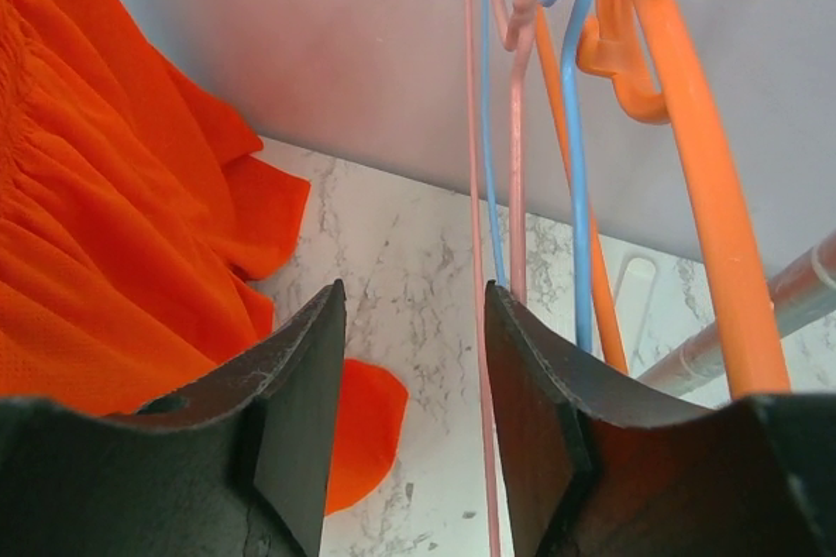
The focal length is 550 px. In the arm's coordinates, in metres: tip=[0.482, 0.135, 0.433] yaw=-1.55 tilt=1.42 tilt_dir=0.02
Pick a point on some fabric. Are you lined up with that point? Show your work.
Fabric: at (128, 215)
Going straight down, the gripper lands at: (424, 483)
Error right in the picture ~ -0.135 m
Error up in the picture ~ 0.078 m
Picture right, in the arm's axes = (cos(yaw), sin(yaw)) = (cos(-1.55), sin(-1.55)) = (0.021, -1.000)
Picture up, in the arm's axes = (-sin(yaw), cos(yaw)) = (1.000, 0.021)
Move = error right * picture right + error up * picture up = -0.135 * (0.021, -1.000) + 0.078 * (1.000, 0.021) = (0.075, 0.137) m
Goal = tip + move = (0.482, 0.135) + (0.075, 0.137) = (0.557, 0.272) m
Length of the move = sqrt(0.075**2 + 0.137**2) = 0.156 m
Lined up (within 0.02 m)? 0.156 >= 0.02, so no
